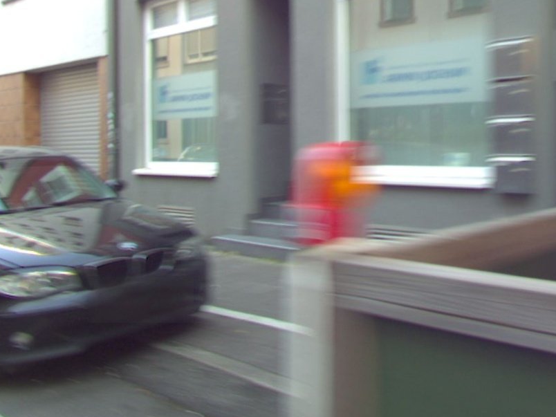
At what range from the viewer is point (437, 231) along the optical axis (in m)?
6.37

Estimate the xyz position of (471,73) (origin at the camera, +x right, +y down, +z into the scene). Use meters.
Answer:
(1.81, -1.22, 6.22)

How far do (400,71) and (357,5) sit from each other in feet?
3.64

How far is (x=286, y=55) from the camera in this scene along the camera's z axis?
8.78 metres

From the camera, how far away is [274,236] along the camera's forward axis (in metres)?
8.16

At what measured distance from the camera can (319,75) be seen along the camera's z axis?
739cm

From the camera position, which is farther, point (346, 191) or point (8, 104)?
point (8, 104)

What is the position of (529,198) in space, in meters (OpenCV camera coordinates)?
(2.11, -0.07, 5.60)

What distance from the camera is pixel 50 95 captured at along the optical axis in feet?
45.0

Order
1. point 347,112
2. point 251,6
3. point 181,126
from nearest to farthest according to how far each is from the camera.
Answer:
1. point 347,112
2. point 251,6
3. point 181,126

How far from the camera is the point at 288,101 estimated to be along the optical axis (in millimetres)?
8900

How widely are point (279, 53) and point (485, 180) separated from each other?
3.62m

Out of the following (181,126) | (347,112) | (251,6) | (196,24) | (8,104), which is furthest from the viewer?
(8,104)

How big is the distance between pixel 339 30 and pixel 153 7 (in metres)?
3.87

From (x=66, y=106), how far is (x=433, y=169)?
27.0 ft

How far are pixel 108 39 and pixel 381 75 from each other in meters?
5.30

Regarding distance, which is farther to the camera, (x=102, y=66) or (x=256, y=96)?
(x=102, y=66)

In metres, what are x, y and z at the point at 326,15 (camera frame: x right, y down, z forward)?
(0.51, -2.00, 7.21)

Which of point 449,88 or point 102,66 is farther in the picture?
point 102,66

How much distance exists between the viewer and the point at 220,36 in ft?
31.9

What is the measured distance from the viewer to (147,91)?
10391 mm

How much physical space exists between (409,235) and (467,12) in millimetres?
2224

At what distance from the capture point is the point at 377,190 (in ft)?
22.7
